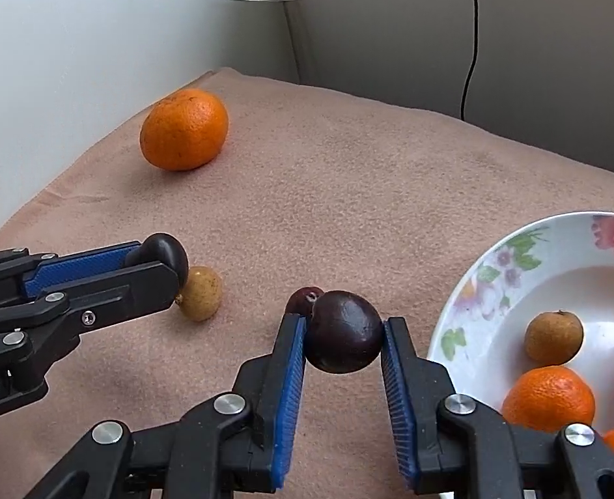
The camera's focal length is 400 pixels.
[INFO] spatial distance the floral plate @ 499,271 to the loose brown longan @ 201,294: 0.146 m
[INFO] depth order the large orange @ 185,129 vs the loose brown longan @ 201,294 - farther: the large orange
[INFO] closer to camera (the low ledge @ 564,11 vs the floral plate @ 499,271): the floral plate
